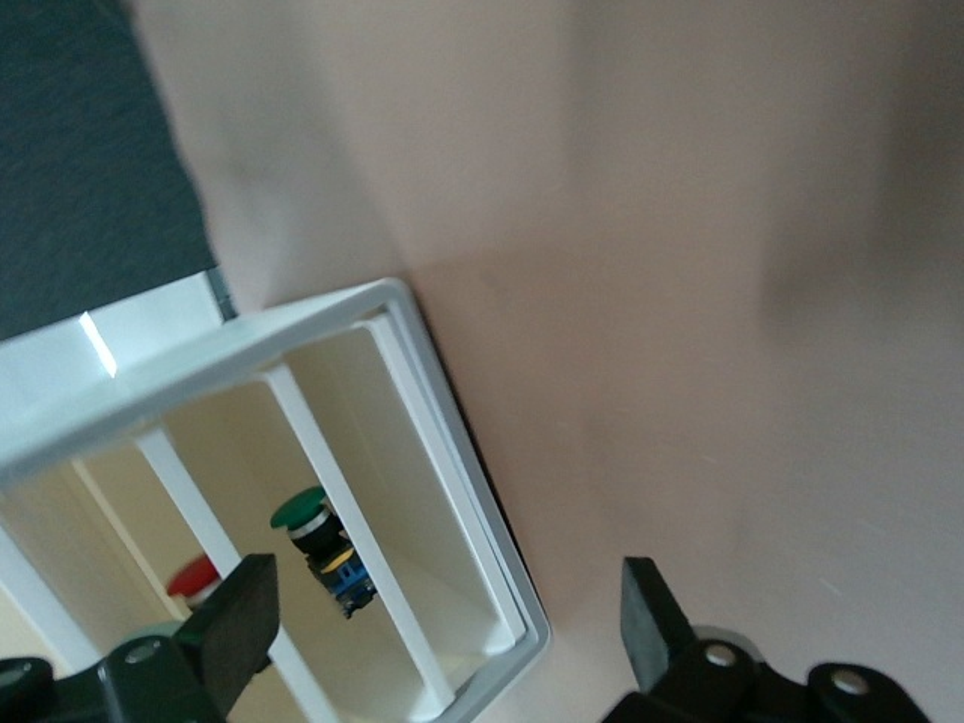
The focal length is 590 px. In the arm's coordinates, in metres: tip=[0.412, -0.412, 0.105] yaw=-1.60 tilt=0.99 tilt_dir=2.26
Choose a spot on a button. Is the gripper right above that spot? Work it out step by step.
Button: at (195, 579)
Going straight down, the gripper lands at: (684, 405)
Error right in the picture ≈ -0.192 m
Error up in the picture ≈ -0.166 m
Picture right, in the arm's axes = (cos(yaw), sin(yaw)) = (cos(-1.60), sin(-1.60)) = (-0.029, -1.000)
Picture up, in the arm's axes = (-sin(yaw), cos(yaw)) = (1.000, -0.029)
Move = error right · picture right + error up · picture up = -0.192 · (-0.029, -1.000) + (-0.166) · (1.000, -0.029) = (-0.160, 0.197) m
New position = tip + move = (0.412, -0.412) + (-0.160, 0.197) = (0.252, -0.215) m
Distance to move = √((-0.160)² + 0.197²) = 0.254 m
Lined up (within 0.02 m)? 0.254 ≥ 0.02, so no
